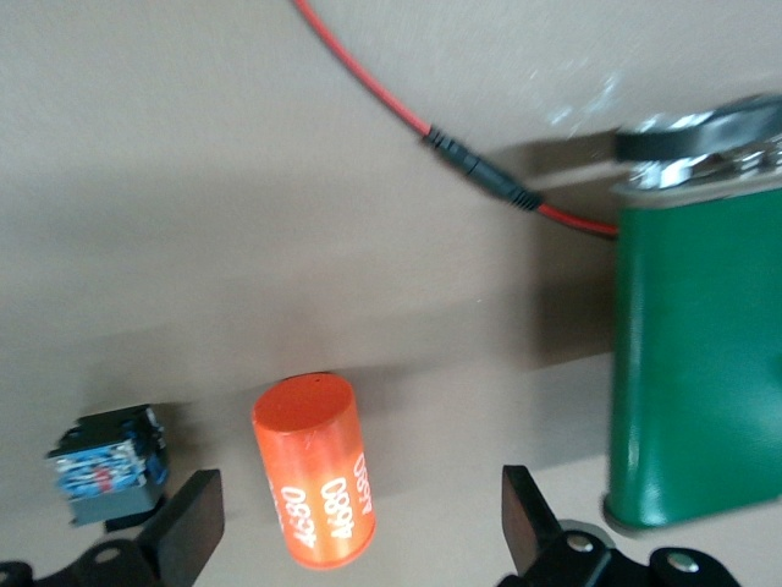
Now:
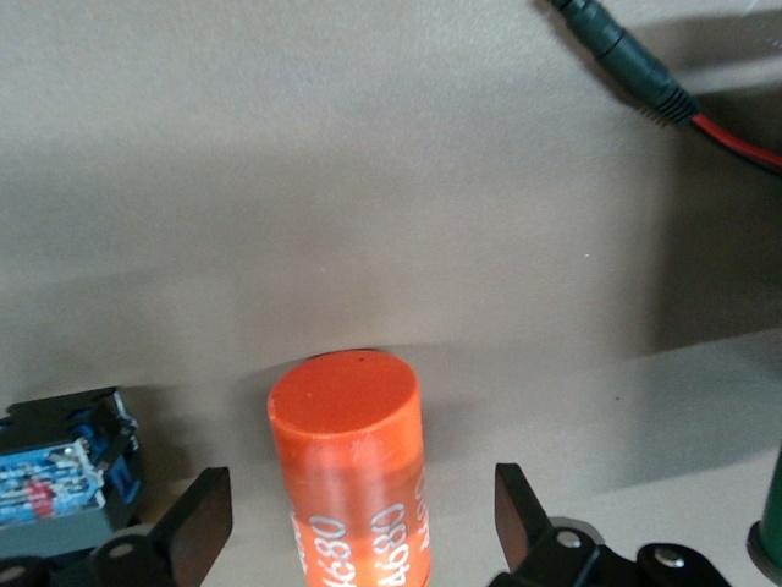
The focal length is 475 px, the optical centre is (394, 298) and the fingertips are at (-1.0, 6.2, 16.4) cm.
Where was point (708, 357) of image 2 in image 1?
[584, 370]
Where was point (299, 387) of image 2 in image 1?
[273, 401]
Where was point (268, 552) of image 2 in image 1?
[261, 522]
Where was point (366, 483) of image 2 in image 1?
[318, 464]
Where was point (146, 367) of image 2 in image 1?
[169, 390]
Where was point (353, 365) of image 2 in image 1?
[311, 384]
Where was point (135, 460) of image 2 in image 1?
[163, 455]
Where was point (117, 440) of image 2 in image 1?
[151, 441]
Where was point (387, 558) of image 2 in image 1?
[336, 516]
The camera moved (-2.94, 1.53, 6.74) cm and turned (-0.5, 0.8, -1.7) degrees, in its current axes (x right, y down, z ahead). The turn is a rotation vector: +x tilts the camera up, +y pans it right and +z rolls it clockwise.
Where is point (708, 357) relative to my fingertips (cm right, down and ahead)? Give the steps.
Same point in image 1: (584, 370)
Lens distortion: small
Without the rotation = (584, 370) rotated by (0.5, -0.8, 1.7) degrees = (574, 371)
Shift in x = 574 − 708 = -134 px
Pixels from centre = 574 − 394 = 180 px
Depth = (focal length × move right − pixels from centre × move ahead) ÷ shift = (475 × (-2.94) − 180 × 6.74) ÷ (-134) = (-1396.5 − 1213.2) ÷ (-134) = -2609.7 ÷ (-134) = 19.5 cm
Right of the camera = (x − centre x) × depth ÷ focal length = (708 − 394) × 19.5 ÷ 475 = 12.9 cm
Down from the camera = (y − centre y) × depth ÷ focal length = (357 − 298) × 19.5 ÷ 475 = 2.4 cm
Offset = (right, down, depth) − fingertips = (12.9, 2.4, 19.5) − (-1.0, 6.2, 16.4) = (13.9, -3.8, 3.1) cm
Between the fingers? no
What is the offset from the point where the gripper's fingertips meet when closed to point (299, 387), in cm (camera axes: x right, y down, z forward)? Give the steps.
Same point in image 1: (273, 401)
Lens distortion: small
Without the rotation = (273, 401) rotated by (0.5, -0.8, 1.7) degrees = (263, 393)
Shift in x = 263 − 299 = -36 px
Pixels from centre = 263 − 394 = -131 px
Depth = (focal length × move right − pixels from centre × move ahead) ÷ shift = (475 × (-2.94) − (-131) × 6.74) ÷ (-36) = (-1396.5 − (-882.94)) ÷ (-36) = -513.56 ÷ (-36) = 14.3 cm
Right of the camera = (x − centre x) × depth ÷ focal length = (299 − 394) × 14.3 ÷ 475 = -2.9 cm
Down from the camera = (y − centre y) × depth ÷ focal length = (387 − 298) × 14.3 ÷ 475 = 2.7 cm
Offset = (right, down, depth) − fingertips = (-2.9, 2.7, 14.3) − (-1.0, 6.2, 16.4) = (-1.9, -3.5, -2.1) cm
Between the fingers? no
